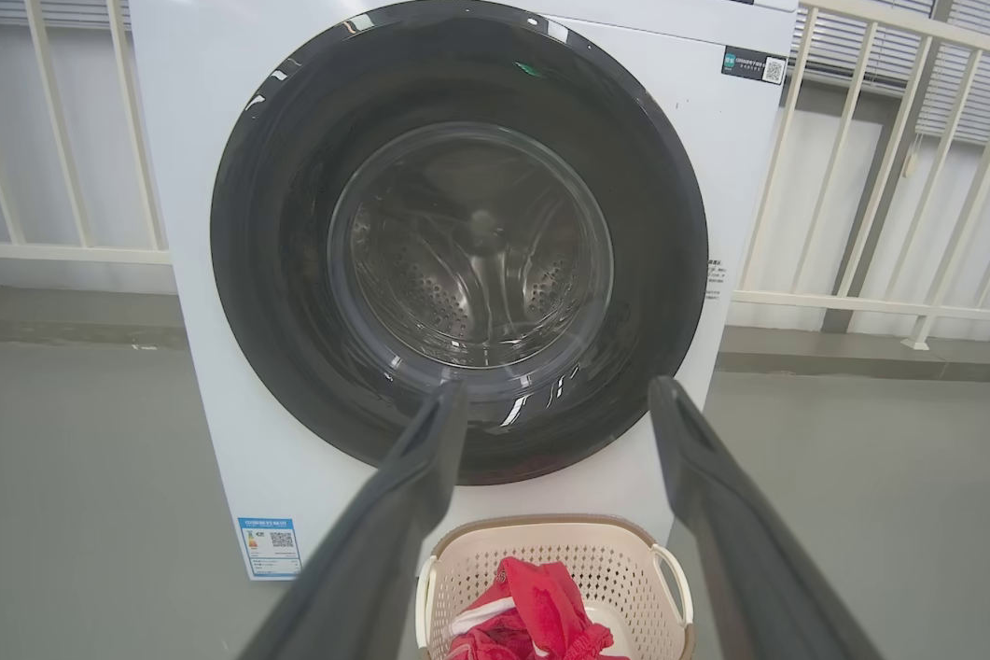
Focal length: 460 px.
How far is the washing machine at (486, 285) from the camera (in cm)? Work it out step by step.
Real span ≈ 59.4 cm
Endpoints: (177, 285), (732, 285)
Span in pixels = 732 - 177 = 555 px
Depth = focal length * real span / span in pixels = 460 * 59.4 / 555 = 49.2 cm
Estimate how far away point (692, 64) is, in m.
0.431
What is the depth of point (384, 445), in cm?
50.6
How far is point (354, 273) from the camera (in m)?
0.494
